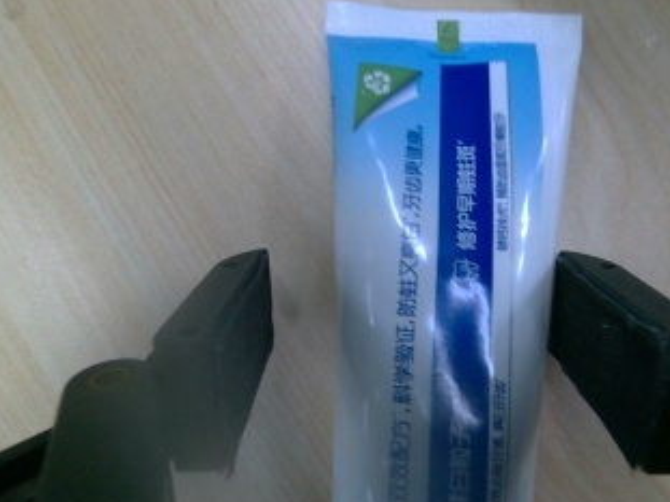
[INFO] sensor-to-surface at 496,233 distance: 3.6 inches.
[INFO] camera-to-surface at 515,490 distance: 3.5 inches.
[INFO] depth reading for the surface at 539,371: 3.2 inches.
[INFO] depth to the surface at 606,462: 4.2 inches.
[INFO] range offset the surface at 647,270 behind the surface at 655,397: 1.8 inches.
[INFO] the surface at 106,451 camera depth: 2.1 inches.
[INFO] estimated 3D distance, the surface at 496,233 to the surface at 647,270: 1.8 inches.
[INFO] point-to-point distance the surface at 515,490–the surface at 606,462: 1.4 inches.
